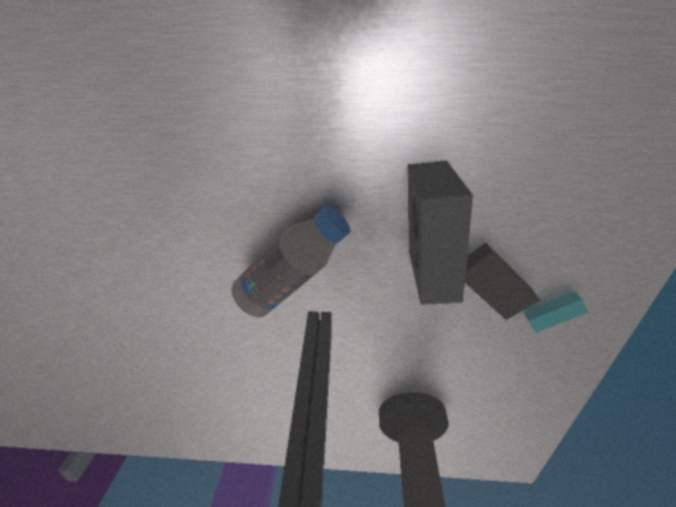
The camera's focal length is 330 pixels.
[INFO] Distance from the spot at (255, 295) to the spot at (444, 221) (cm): 17.2
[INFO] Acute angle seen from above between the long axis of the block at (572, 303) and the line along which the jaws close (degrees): 37
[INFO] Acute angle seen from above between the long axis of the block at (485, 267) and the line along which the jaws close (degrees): 41
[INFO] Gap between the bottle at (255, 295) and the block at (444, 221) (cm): 5.0
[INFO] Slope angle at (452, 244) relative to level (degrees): 0
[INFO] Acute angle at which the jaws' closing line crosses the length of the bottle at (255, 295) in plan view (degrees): 46
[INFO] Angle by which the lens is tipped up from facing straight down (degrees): 32
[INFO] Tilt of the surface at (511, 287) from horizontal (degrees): 0
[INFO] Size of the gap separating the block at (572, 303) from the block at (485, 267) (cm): 2.1
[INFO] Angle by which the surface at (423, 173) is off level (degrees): 90
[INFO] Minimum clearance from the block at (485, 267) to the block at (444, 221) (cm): 2.0
